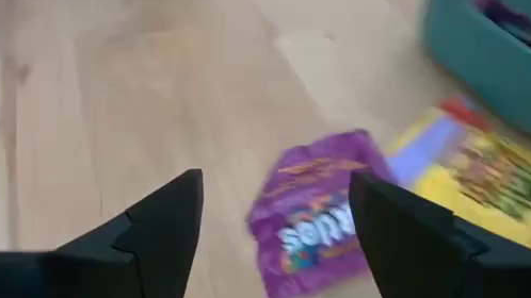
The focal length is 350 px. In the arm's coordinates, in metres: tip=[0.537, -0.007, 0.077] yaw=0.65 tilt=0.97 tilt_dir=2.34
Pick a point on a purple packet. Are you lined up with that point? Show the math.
Purple packet: pixel (318, 214)
Spot straight below the gripper: (291, 241)
Error right in the image ≈ 0.014 m
Error up in the image ≈ 0.012 m
Image right, in the arm's axes = (cos(yaw), sin(yaw)) = (cos(0.65), sin(0.65)) = (0.796, 0.605)
Image up, in the arm's axes = (-sin(yaw), cos(yaw)) = (-0.605, 0.796)
Move = error right * image right + error up * image up = 0.014 * (0.796, 0.605) + 0.012 * (-0.605, 0.796) = (0.004, 0.018) m
New position = tip + move = (0.537, -0.007) + (0.004, 0.018) = (0.541, 0.011) m
Distance to move = sqrt(0.004^2 + 0.018^2) = 0.018 m
Lined up (within 0.02 m)? 0.018 < 0.02, so yes
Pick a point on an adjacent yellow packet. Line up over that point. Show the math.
Adjacent yellow packet: pixel (484, 181)
Spot straight below the gripper: (291, 241)
Error right in the image ≈ 0.095 m
Error up in the image ≈ 0.024 m
Image right, in the arm's axes = (cos(yaw), sin(yaw)) = (cos(0.65), sin(0.65)) = (0.796, 0.605)
Image up, in the arm's axes = (-sin(yaw), cos(yaw)) = (-0.605, 0.796)
Move = error right * image right + error up * image up = 0.095 * (0.796, 0.605) + 0.024 * (-0.605, 0.796) = (0.061, 0.077) m
New position = tip + move = (0.537, -0.007) + (0.061, 0.077) = (0.598, 0.070) m
Distance to move = sqrt(0.061^2 + 0.077^2) = 0.098 m
Lined up already (within 0.02 m)? 0.098 >= 0.02, so no
